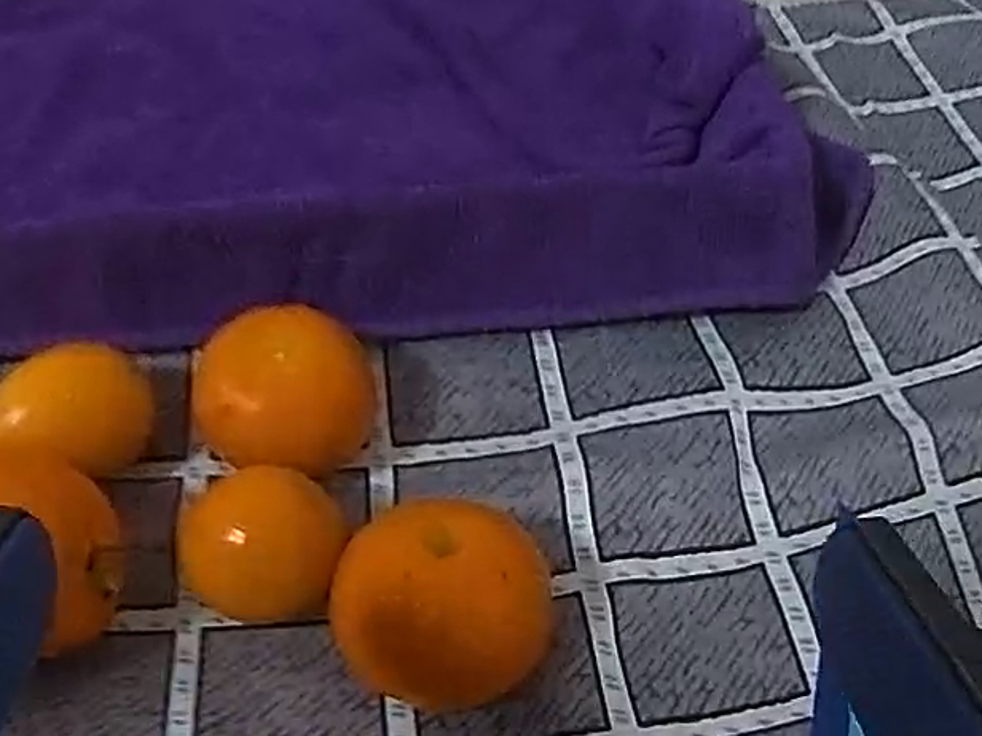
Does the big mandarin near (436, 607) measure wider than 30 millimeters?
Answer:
Yes.
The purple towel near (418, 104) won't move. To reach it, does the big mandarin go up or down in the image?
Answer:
Up.
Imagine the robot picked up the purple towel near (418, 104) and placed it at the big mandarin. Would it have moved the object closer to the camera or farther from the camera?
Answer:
Closer.
